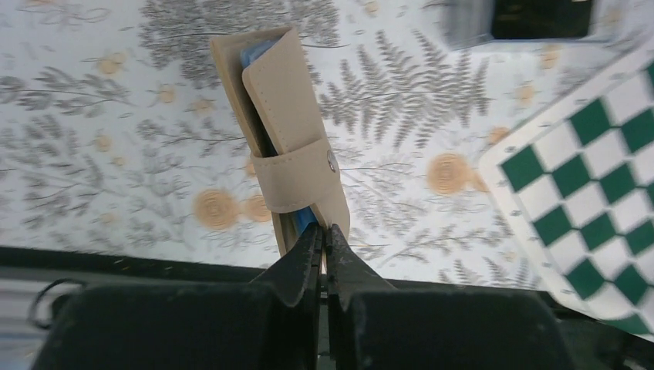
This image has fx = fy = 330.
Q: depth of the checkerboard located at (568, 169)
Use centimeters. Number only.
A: 31.7
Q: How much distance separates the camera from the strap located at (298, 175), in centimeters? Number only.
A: 11.8
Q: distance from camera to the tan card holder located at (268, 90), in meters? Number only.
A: 0.110
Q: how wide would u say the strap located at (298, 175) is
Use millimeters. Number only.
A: 30
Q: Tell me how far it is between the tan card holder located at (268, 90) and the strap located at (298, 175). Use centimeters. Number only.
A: 3.0
